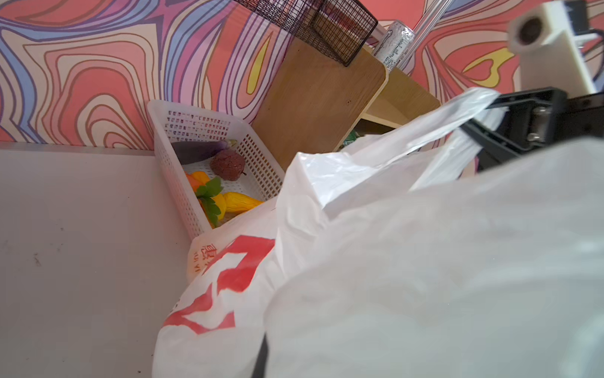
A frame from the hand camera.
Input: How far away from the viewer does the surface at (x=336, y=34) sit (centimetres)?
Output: Estimated at 50.1 centimetres.
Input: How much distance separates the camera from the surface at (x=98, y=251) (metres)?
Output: 0.372 metres, roughly.
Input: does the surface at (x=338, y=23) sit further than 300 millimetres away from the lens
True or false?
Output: true
